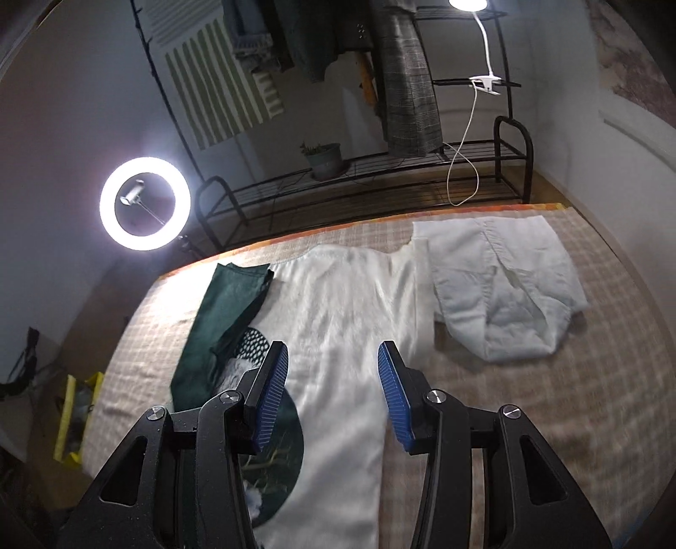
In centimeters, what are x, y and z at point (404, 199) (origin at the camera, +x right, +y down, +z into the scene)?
(33.3, -39.1, 115.0)

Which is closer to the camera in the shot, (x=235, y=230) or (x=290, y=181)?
(x=290, y=181)

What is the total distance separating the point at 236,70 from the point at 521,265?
109.0 cm

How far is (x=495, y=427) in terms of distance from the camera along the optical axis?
0.064 meters

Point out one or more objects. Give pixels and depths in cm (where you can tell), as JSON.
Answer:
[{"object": "black metal rack", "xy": [380, 178]}, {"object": "white shirt", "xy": [355, 304], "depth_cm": 37.8}, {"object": "plant pot", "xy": [325, 160], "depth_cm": 95.3}, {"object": "ring light", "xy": [143, 203]}, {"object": "clip lamp", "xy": [486, 82]}]

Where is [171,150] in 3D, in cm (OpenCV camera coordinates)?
(-106.3, -87.0, 131.1)

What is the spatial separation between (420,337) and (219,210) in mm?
1599

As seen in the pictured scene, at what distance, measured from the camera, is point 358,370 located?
300 mm

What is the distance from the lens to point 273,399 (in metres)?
0.092

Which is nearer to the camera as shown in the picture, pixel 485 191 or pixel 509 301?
pixel 509 301

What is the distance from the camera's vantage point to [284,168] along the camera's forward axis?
1.418 meters

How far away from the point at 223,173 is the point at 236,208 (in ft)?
0.975

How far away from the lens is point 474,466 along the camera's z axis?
0.180 metres

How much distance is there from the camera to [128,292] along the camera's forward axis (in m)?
1.434

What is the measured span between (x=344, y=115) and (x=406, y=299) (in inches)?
48.83

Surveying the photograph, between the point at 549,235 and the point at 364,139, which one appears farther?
the point at 364,139

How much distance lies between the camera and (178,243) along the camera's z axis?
0.647 m

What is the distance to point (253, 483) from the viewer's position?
22.3 cm
